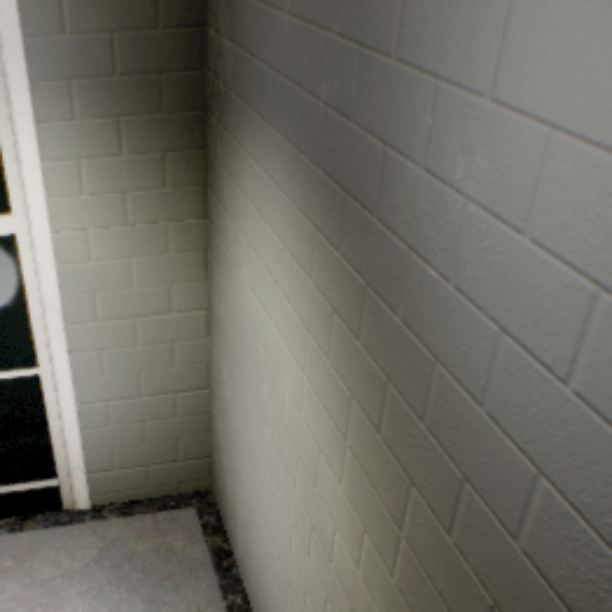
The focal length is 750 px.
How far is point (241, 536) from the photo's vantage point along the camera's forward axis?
3836mm

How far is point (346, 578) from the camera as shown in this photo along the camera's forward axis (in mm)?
2282

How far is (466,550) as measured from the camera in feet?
5.13

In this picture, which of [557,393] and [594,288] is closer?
[594,288]

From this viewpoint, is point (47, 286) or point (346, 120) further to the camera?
point (47, 286)

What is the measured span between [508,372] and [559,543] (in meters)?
0.31

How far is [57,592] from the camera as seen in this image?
3.74 metres

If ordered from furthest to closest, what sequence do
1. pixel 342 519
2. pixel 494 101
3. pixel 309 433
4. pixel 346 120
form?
pixel 309 433
pixel 342 519
pixel 346 120
pixel 494 101

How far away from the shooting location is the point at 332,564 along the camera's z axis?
2404mm

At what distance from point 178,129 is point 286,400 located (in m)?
1.56

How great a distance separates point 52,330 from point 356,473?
228cm

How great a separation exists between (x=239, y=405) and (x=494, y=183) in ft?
7.71

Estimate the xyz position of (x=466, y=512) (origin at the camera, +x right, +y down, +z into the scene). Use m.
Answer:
(0.33, 0.43, 1.56)

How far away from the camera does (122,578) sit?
3.88 m

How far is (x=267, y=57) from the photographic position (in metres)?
2.69

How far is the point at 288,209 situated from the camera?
102 inches

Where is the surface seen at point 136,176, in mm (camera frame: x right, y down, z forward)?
(-828, -589, 3717)

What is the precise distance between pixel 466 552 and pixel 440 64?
0.96 metres

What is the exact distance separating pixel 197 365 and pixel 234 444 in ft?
2.10

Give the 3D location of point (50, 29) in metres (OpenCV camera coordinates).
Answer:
(-1.10, -1.13, 3.36)

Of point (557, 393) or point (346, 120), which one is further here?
point (346, 120)

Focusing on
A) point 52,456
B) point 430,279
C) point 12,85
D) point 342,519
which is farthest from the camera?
point 52,456

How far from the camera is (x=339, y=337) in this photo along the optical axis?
221cm
